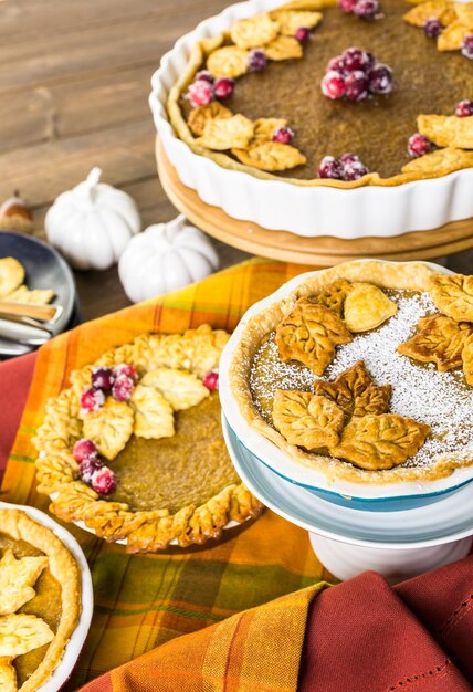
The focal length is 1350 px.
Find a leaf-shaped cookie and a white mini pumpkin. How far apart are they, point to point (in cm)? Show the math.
Leaf-shaped cookie: at (380, 440), depth ≈ 68.8 cm
White mini pumpkin: at (92, 223), depth ≈ 101.4 cm
Offset in the image plane ≈ 22.9 cm
Depth offset = 101.4 − 68.8 = 32.6 cm
Total distance = √(offset in the image plane² + depth offset²) = √(22.9² + 32.6²) = 39.8 cm
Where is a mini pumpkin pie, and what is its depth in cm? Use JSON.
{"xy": [144, 444], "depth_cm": 83.8}
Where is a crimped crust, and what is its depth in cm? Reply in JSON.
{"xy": [118, 513], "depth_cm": 78.6}
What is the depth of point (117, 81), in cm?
124.6
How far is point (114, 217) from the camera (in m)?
1.022
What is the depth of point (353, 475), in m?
0.674
